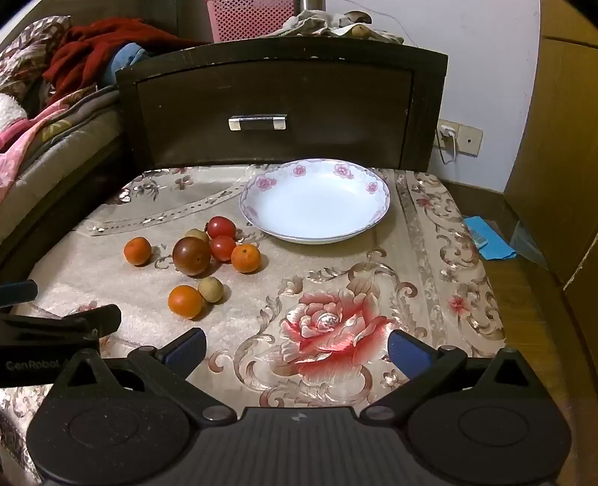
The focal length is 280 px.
small tan fruit position in the image	(210, 289)
the lone orange at (137, 250) depth (centimetres)	28.8
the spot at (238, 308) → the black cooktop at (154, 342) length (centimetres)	Black cooktop not found
